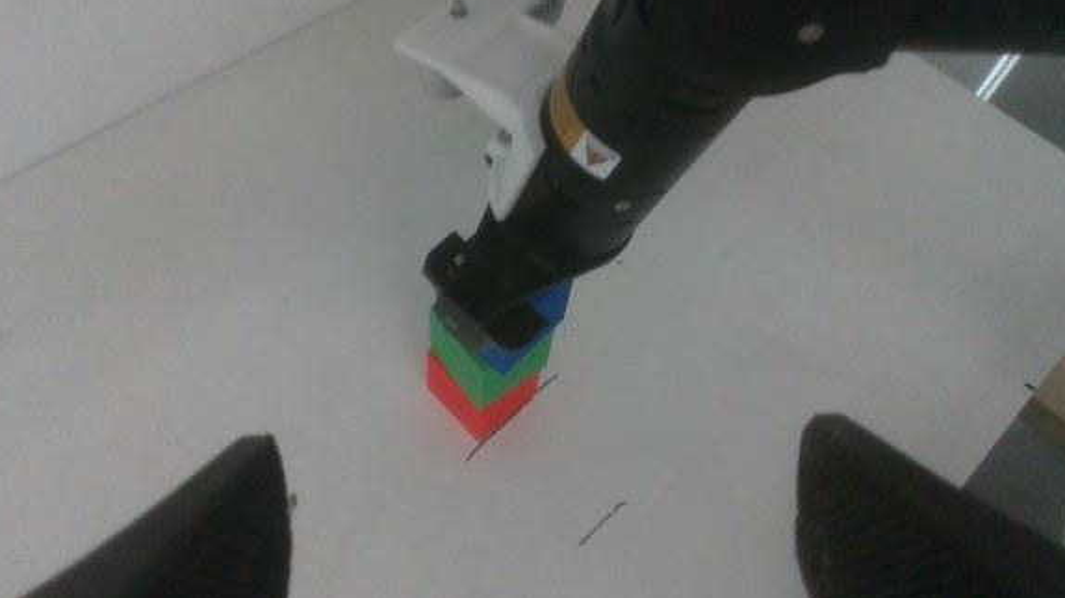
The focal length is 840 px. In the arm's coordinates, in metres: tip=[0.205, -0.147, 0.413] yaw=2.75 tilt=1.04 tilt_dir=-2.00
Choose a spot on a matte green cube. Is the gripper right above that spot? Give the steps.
Matte green cube: pixel (479, 379)
Spot straight below the gripper: below the image
Offset right in the image ≈ -0.014 m
Offset up in the image ≈ 0.185 m
Image right, in the arm's axes = (cos(yaw), sin(yaw)) = (cos(2.75), sin(2.75)) = (-0.924, 0.382)
Image up, in the arm's axes = (-sin(yaw), cos(yaw)) = (-0.382, -0.924)
Move = offset right × image right + offset up × image up = -0.014 × (-0.924, 0.382) + 0.185 × (-0.382, -0.924) = (-0.058, -0.176) m
Target = tip + move = (0.205, -0.147) + (-0.058, -0.176) = (0.147, -0.323) m
Length of the move = √((-0.058)² + (-0.176)²) = 0.185 m
Lined up (within 0.02 m)? 0.185 ≥ 0.02, so no
